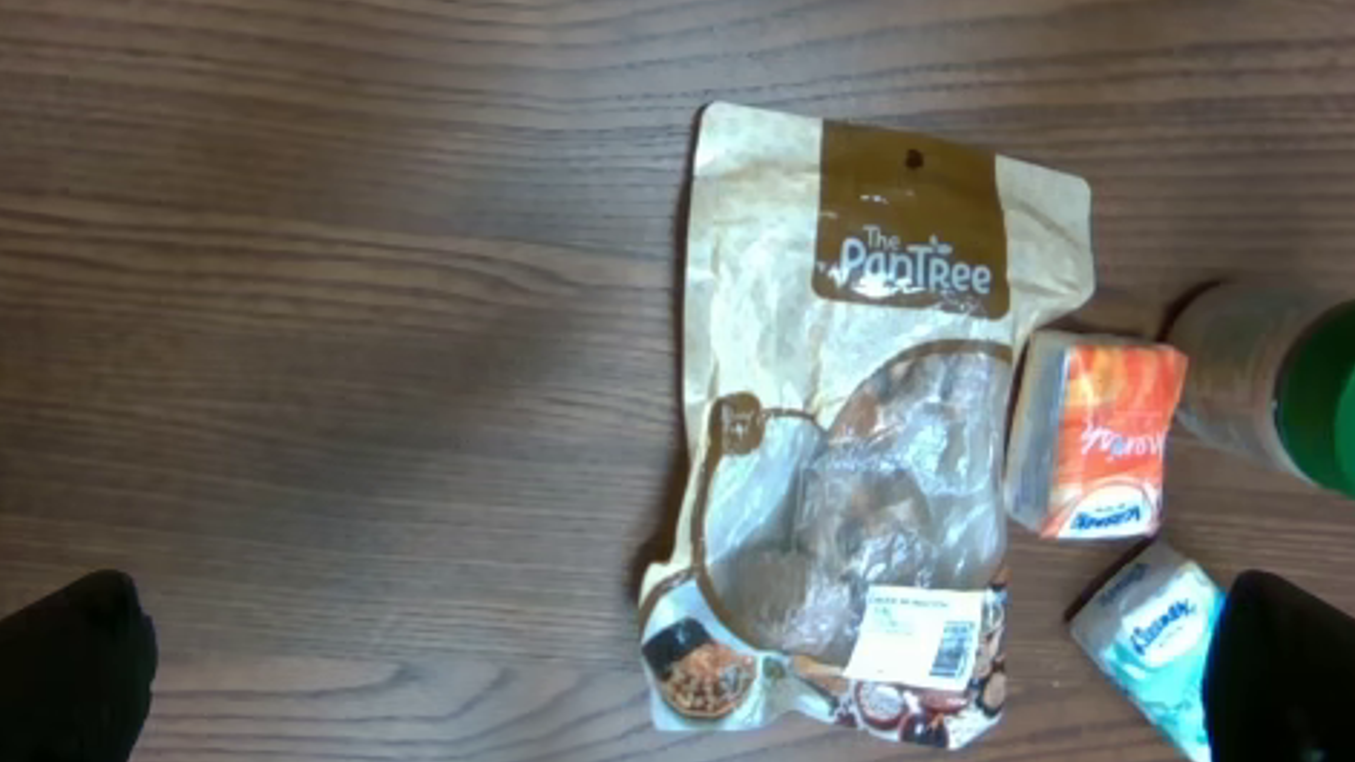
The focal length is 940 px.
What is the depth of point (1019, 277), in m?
0.330
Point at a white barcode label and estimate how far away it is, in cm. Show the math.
Pixel: (919, 631)
Opposite edges: (909, 686), (920, 591)
Size in the image = sqrt((920 - 909)^2 + (686 - 591)^2) = 96 px
Real size: about 3.5 cm
Distance from the camera = focal length * real size / size in the image = 940 * 3.5 / 96 = 34.3 cm
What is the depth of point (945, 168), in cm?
33.2
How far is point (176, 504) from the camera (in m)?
0.332
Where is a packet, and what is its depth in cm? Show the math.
Pixel: (887, 245)
Opposite edges: (831, 720), (904, 135)
Size in the image = sqrt((904 - 831)^2 + (720 - 135)^2) = 590 px
Real size: about 21.3 cm
Distance from the camera = focal length * real size / size in the image = 940 * 21.3 / 590 = 33.9 cm
